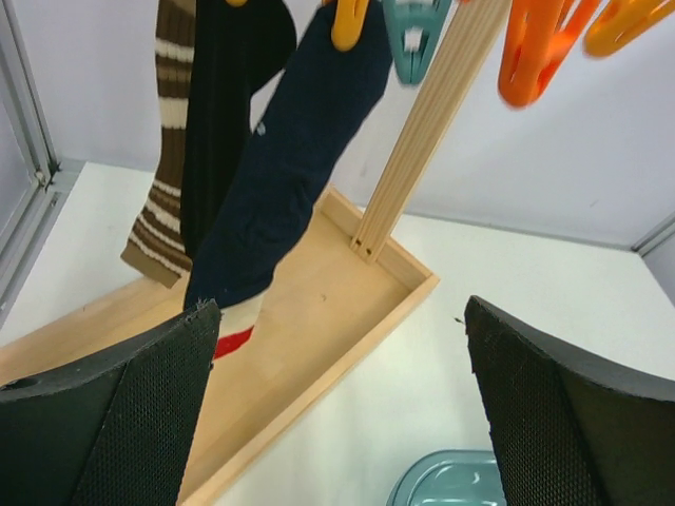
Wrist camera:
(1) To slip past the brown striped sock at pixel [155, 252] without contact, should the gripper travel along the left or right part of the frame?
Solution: Right
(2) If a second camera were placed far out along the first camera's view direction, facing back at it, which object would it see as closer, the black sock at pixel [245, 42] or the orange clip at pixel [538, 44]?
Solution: The black sock
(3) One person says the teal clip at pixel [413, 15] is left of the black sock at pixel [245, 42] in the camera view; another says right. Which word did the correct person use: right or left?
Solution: Right
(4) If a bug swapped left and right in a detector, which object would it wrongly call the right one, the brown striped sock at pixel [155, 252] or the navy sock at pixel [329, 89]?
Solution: The brown striped sock
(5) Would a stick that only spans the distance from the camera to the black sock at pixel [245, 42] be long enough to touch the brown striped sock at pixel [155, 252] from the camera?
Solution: No
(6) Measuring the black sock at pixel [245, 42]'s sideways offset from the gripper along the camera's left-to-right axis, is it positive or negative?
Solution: Negative
